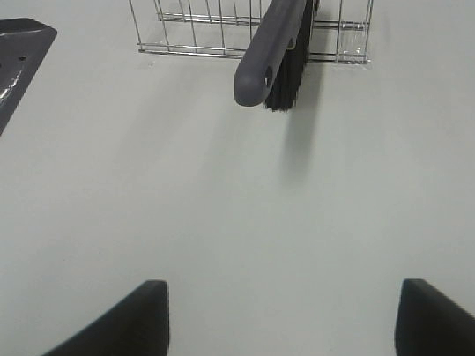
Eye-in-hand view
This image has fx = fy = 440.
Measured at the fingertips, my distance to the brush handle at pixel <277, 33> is 32cm.
